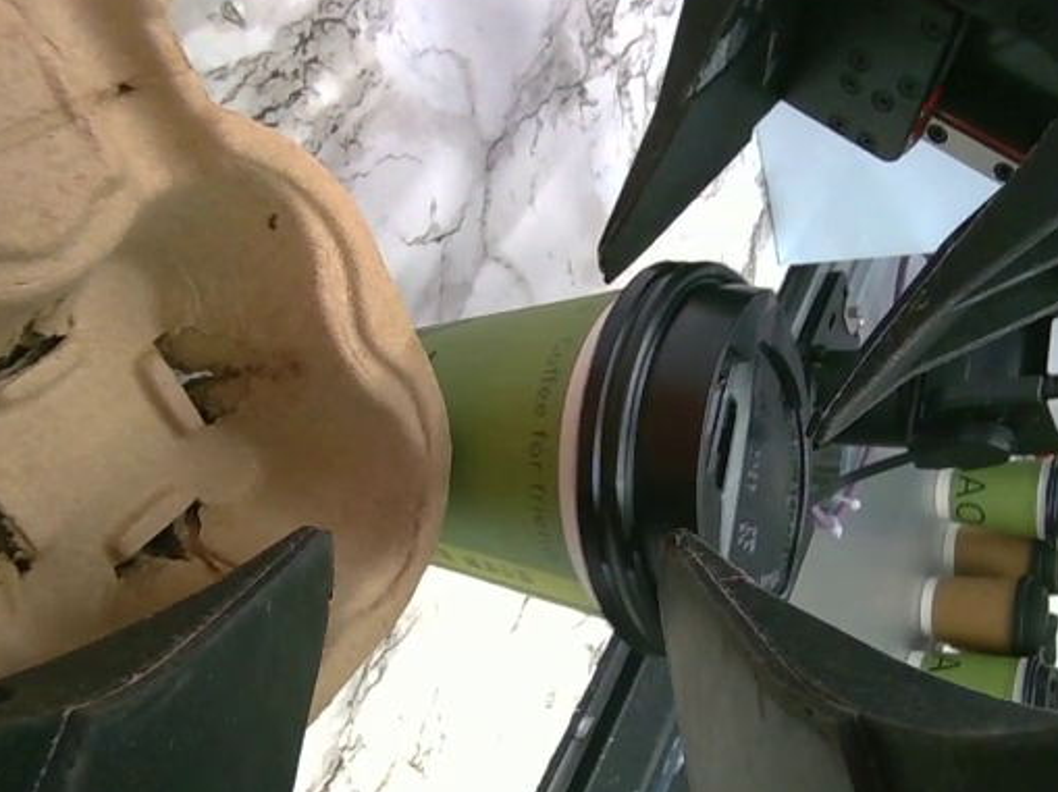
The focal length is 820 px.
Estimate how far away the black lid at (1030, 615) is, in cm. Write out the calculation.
Real span: about 7.6 cm
Endpoints: (1030, 576), (1030, 653)
Span in the image = 653 - 576 = 77 px
Distance = focal length * real span / span in the image = 820 * 7.6 / 77 = 80.9 cm
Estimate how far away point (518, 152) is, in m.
0.297
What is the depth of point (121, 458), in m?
0.161
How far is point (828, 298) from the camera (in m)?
0.551
